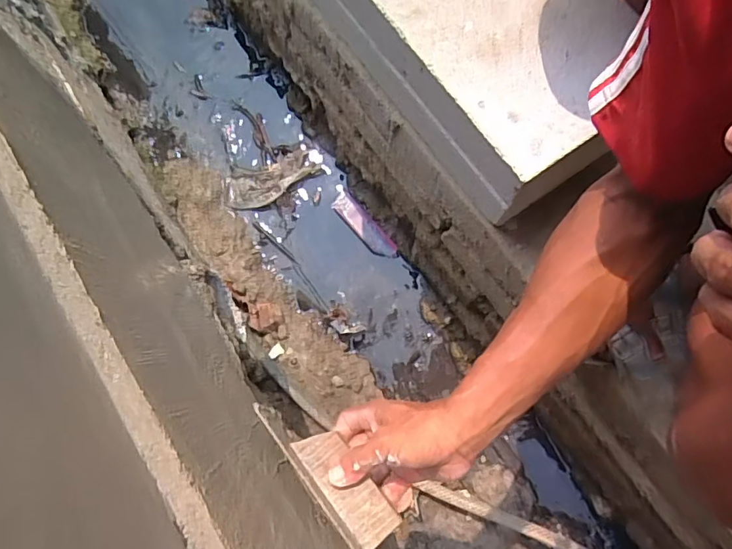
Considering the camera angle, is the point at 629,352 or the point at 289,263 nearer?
the point at 629,352

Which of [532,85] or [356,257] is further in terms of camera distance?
[356,257]

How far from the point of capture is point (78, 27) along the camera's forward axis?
112.2 centimetres

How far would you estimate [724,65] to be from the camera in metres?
0.259

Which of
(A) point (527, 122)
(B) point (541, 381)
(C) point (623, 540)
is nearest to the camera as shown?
(B) point (541, 381)

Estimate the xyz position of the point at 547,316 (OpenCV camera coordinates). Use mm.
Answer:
(142, 33, 407)

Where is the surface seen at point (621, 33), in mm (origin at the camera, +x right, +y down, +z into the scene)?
(241, -227, 491)

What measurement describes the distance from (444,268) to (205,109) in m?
0.611

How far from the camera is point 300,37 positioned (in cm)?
78.8

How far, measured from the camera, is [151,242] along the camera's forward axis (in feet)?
1.868

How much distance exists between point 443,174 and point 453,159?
0.048 m

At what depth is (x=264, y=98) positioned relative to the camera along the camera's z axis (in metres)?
1.072

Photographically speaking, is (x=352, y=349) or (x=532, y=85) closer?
(x=532, y=85)

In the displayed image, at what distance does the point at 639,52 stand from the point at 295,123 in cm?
80.1

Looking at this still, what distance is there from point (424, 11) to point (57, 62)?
0.631m

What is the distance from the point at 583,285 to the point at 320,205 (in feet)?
2.222

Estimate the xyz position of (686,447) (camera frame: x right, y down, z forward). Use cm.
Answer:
(16.0, 8.7, 26.0)

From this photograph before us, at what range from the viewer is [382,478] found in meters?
0.468

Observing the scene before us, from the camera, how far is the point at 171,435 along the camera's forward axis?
314 millimetres

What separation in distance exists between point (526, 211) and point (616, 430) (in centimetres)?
28.8

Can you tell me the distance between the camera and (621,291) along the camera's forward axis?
1.305 feet

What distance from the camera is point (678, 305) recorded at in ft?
1.696

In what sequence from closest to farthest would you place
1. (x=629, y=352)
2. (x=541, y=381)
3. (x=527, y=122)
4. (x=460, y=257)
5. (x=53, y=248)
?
(x=53, y=248) → (x=541, y=381) → (x=527, y=122) → (x=629, y=352) → (x=460, y=257)
